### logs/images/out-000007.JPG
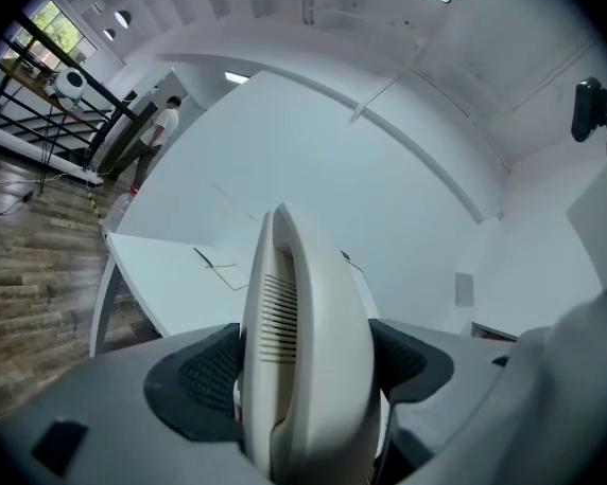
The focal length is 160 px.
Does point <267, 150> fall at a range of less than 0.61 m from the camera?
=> no
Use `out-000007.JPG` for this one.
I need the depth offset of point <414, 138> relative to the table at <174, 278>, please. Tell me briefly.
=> Point <414, 138> sits 0.476 m further back.
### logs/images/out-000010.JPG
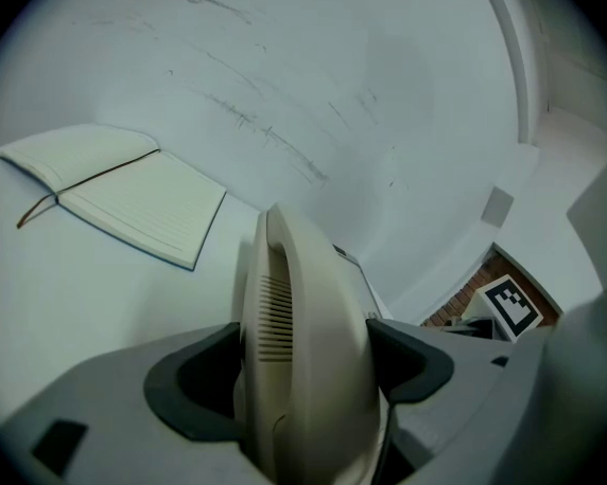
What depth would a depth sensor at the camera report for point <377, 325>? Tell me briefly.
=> Roughly 0.076 m.
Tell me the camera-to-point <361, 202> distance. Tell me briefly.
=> Depth: 0.405 m.
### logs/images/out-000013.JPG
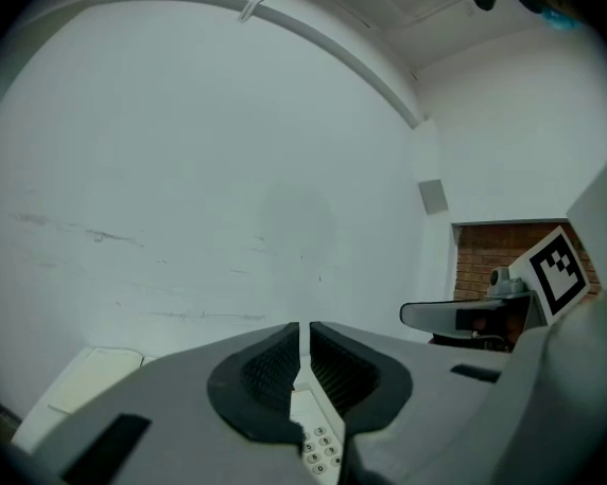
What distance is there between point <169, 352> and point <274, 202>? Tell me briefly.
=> Approximately 0.476 m.
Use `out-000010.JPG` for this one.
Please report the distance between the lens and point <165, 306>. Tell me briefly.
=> Somewhere near 0.088 m.
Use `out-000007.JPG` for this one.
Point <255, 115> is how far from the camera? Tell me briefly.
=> Its depth is about 1.004 m.
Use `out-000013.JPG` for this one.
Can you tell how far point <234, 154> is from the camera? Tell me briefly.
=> About 0.362 m.
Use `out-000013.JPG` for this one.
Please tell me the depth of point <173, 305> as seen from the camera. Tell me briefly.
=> Roughly 0.291 m.
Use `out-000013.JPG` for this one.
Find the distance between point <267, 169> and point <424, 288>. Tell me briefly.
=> Approximately 1.093 m.
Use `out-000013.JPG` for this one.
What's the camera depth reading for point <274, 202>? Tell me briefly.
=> I'd estimate 0.418 m.
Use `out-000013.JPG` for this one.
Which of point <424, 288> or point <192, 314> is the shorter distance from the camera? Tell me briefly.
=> Point <192, 314>, it seems.
